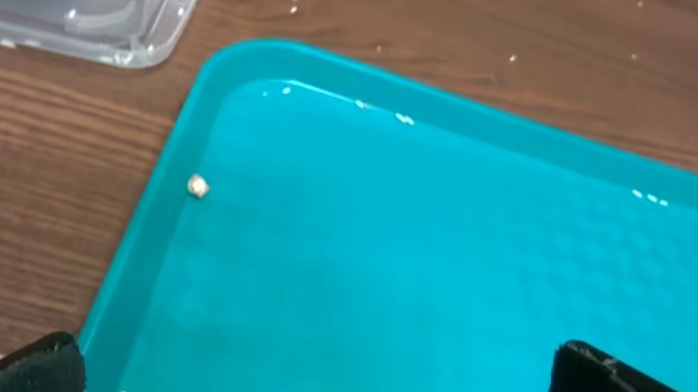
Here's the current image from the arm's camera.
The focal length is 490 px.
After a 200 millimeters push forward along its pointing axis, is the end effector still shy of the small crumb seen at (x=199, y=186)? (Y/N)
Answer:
N
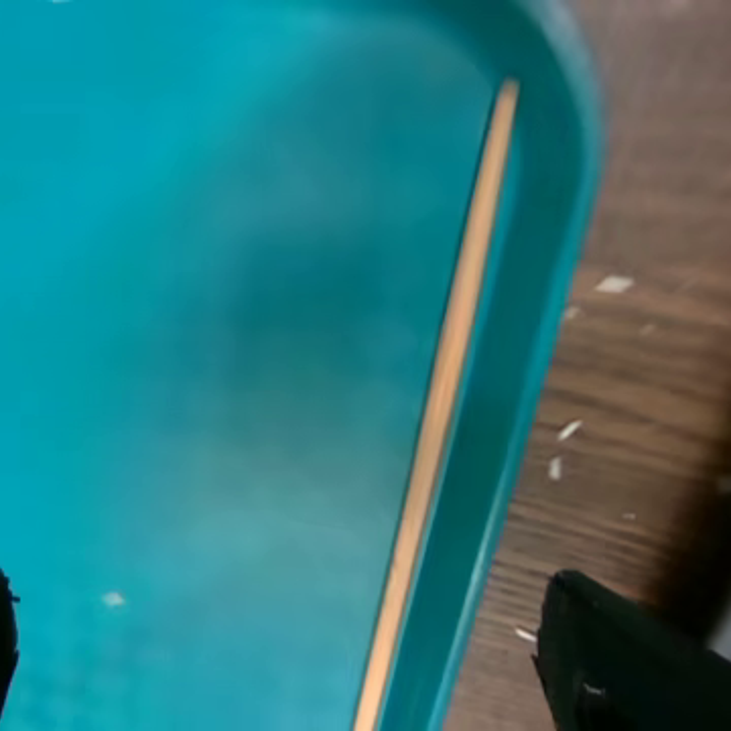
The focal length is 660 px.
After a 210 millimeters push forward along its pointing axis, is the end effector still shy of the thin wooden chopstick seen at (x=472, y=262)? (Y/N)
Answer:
N
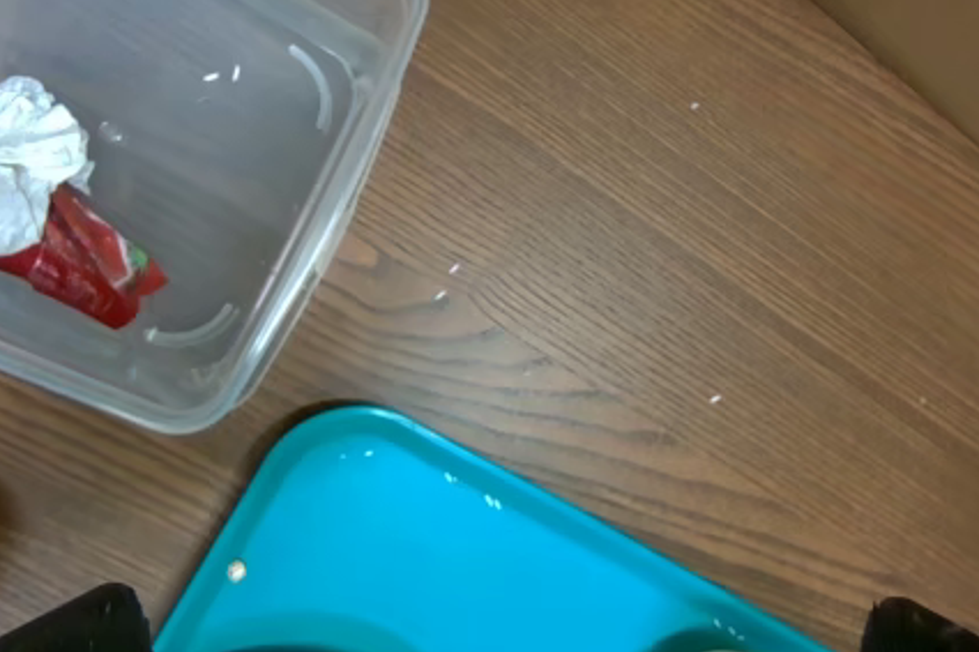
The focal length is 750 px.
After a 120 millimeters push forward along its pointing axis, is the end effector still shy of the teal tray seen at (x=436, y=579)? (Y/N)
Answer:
Y
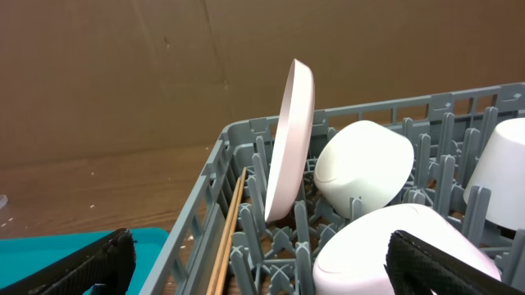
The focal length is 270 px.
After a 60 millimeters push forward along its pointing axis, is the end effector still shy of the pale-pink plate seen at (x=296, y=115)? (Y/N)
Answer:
Y
